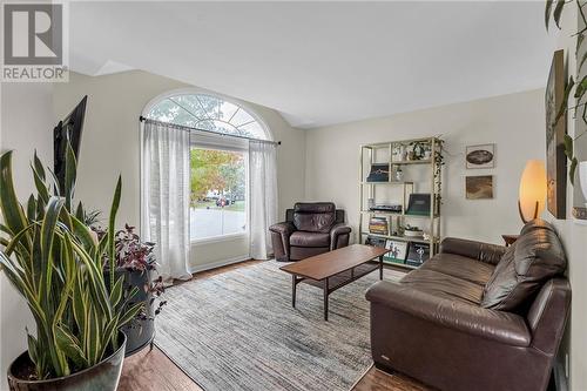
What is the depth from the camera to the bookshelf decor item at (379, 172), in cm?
426.2
